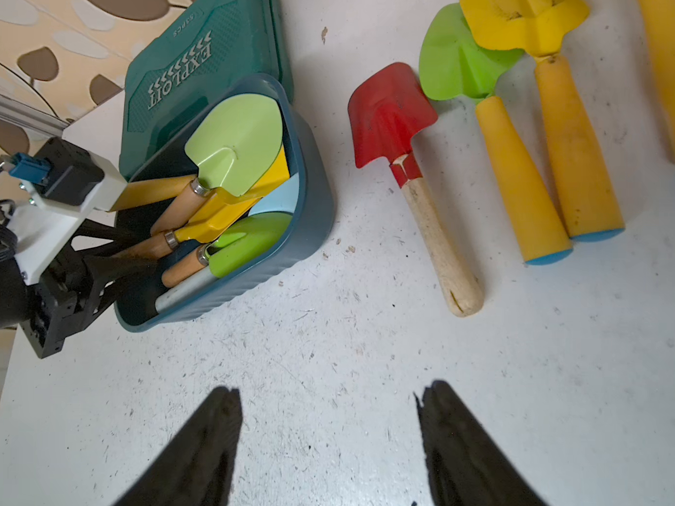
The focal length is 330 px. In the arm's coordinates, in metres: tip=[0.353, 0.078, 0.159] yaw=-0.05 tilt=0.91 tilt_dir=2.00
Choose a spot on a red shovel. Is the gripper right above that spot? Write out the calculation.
Red shovel: pixel (392, 113)
Where the gripper would land: (442, 365)
Offset right in the picture ≈ -0.012 m
Offset up in the picture ≈ 0.169 m
Picture right, in the arm's axes = (cos(yaw), sin(yaw)) = (cos(-0.05), sin(-0.05)) = (0.999, -0.050)
Picture up, in the arm's axes = (-sin(yaw), cos(yaw)) = (0.050, 0.999)
Move = offset right × picture right + offset up × picture up = -0.012 × (0.999, -0.050) + 0.169 × (0.050, 0.999) = (-0.004, 0.169) m
Target = tip + move = (0.353, 0.078) + (-0.004, 0.169) = (0.349, 0.247) m
Distance to move = √((-0.004)² + 0.169²) = 0.169 m
Lined up (within 0.02 m)? 0.169 ≥ 0.02, so no
